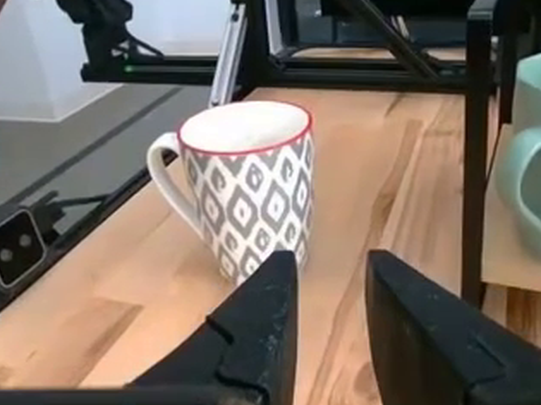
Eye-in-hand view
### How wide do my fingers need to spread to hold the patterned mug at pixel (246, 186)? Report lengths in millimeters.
The patterned mug at pixel (246, 186): about 104 mm.

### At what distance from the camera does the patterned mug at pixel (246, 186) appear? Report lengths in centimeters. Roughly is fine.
The depth is 32 cm.

